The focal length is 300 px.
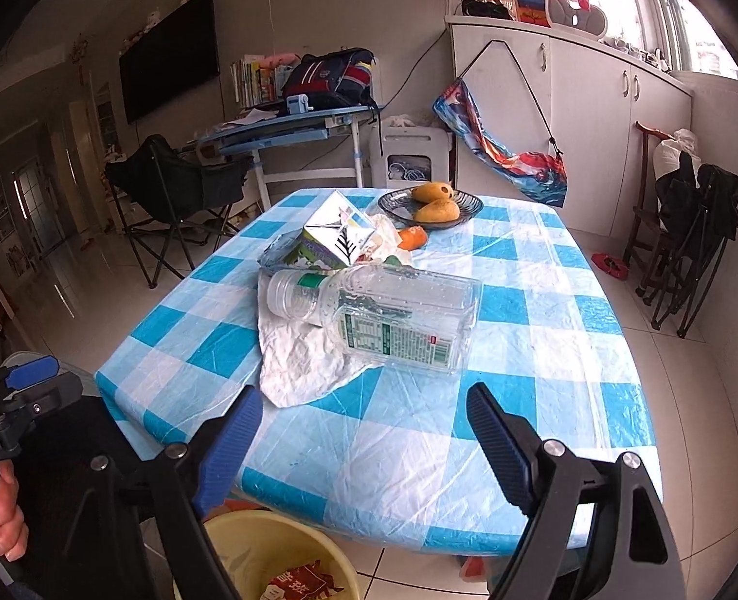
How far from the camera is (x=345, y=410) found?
0.18m

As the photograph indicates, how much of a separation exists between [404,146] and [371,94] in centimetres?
31.4

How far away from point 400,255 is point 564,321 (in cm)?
16.6

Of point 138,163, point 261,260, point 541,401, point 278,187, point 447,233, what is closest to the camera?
point 541,401

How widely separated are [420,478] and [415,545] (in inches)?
1.57

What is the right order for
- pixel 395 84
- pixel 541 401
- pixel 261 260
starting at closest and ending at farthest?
pixel 541 401 → pixel 261 260 → pixel 395 84

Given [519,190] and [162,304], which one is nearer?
[162,304]

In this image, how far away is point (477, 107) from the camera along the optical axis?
960 mm

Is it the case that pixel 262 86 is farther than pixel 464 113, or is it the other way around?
pixel 262 86

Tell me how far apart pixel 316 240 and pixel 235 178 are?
42.79 inches

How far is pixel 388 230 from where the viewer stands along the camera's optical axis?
0.942 feet

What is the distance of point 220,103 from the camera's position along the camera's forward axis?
1.44 metres

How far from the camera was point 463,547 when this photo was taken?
0.11 m

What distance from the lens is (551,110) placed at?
0.85 metres

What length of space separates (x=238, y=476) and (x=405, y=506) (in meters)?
0.10

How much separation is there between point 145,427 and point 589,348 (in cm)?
37.1

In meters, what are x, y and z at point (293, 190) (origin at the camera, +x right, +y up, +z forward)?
(-0.451, 0.659, 1.672)

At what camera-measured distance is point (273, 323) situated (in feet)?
0.81

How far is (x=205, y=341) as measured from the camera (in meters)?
0.24

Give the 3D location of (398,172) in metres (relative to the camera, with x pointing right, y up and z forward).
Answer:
(0.135, 0.579, 1.265)

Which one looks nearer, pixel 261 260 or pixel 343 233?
pixel 343 233

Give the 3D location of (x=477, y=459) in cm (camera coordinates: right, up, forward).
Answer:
(6.3, -9.0, 14.5)

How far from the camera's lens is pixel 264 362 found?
210mm
